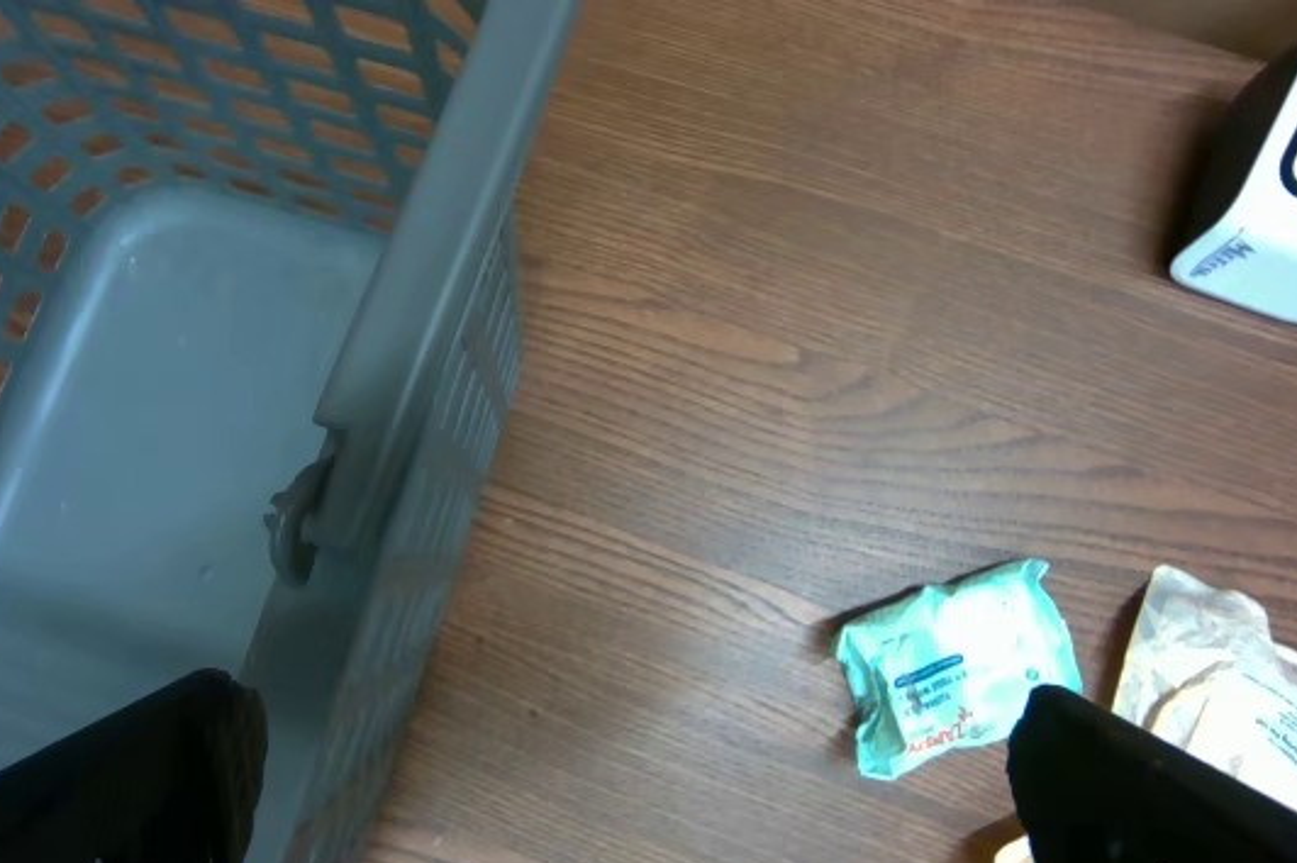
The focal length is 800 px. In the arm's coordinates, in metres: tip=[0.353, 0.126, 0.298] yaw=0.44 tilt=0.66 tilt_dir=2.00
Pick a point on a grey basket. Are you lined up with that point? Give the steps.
Grey basket: at (179, 186)
Where the gripper would land if it went straight down: (619, 631)
Gap right in the image ~ -0.225 m
Gap up in the image ~ 0.217 m
Image right, in the arm's axes = (cos(yaw), sin(yaw)) = (cos(0.44), sin(0.44)) = (0.905, 0.426)
Image up, in the arm's axes = (-sin(yaw), cos(yaw)) = (-0.426, 0.905)
Move = gap right * image right + gap up * image up = -0.225 * (0.905, 0.426) + 0.217 * (-0.426, 0.905) = (-0.296, 0.101) m
Goal = tip + move = (0.353, 0.126) + (-0.296, 0.101) = (0.057, 0.227) m
Length of the move = sqrt((-0.296)**2 + 0.101**2) = 0.313 m
Lined up (within 0.02 m)? 0.313 >= 0.02, so no
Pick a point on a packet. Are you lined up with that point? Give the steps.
Packet: at (949, 657)
Where the gripper would land if it went straight down: (619, 631)
Gap right in the image ~ 0.153 m
Gap up in the image ~ -0.010 m
Image right, in the arm's axes = (cos(yaw), sin(yaw)) = (cos(0.44), sin(0.44)) = (0.905, 0.426)
Image up, in the arm's axes = (-sin(yaw), cos(yaw)) = (-0.426, 0.905)
Move = gap right * image right + gap up * image up = 0.153 * (0.905, 0.426) + (-0.010) * (-0.426, 0.905) = (0.143, 0.056) m
Goal = tip + move = (0.353, 0.126) + (0.143, 0.056) = (0.496, 0.182) m
Length of the move = sqrt(0.143**2 + 0.056**2) = 0.154 m
Lined up (within 0.02 m)? 0.154 >= 0.02, so no
